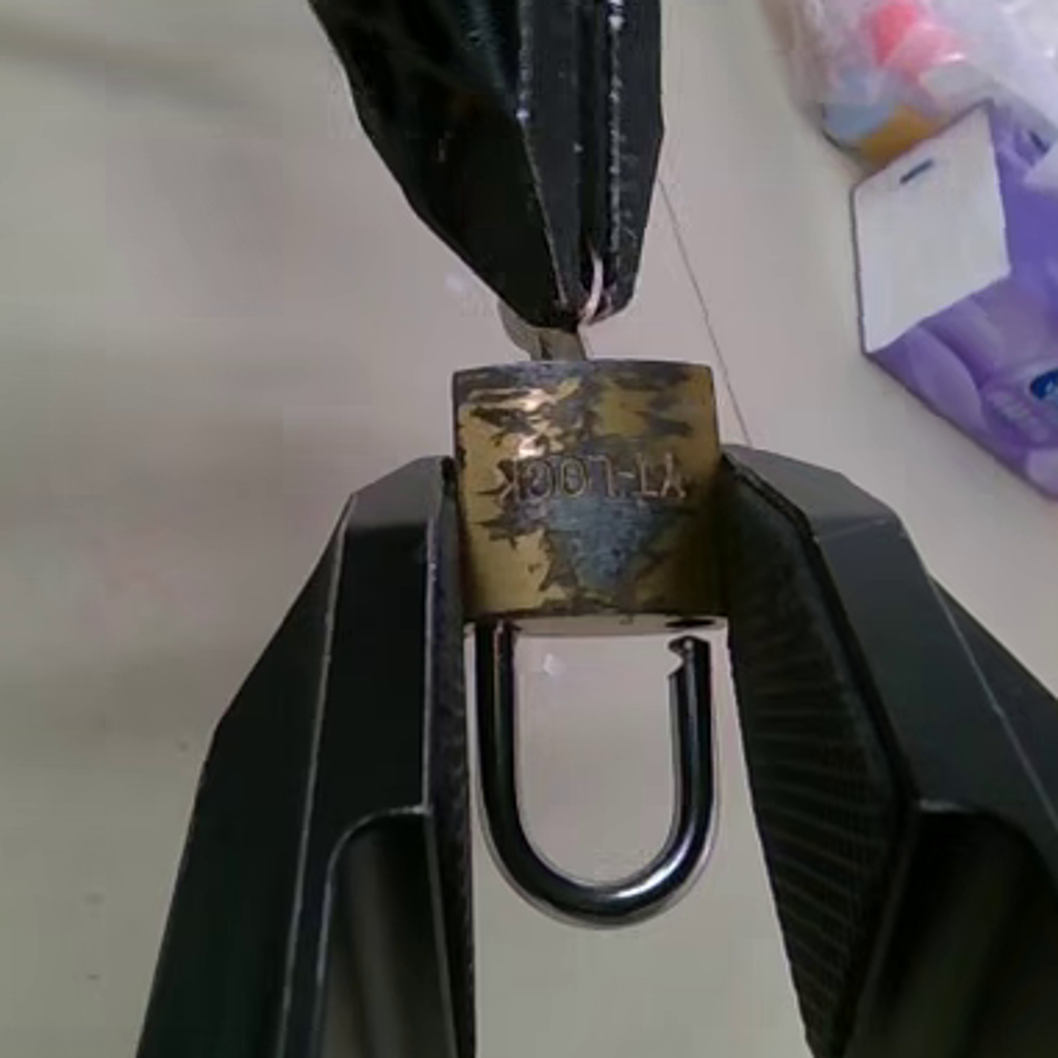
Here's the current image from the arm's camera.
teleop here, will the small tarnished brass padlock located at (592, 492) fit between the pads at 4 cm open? Yes
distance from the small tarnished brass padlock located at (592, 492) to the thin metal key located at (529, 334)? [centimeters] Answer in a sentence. The direct distance between the small tarnished brass padlock located at (592, 492) and the thin metal key located at (529, 334) works out to 1.8 cm.
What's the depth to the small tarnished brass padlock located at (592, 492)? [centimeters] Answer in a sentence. Relative to the camera, the small tarnished brass padlock located at (592, 492) sits at a depth of 9.3 cm.
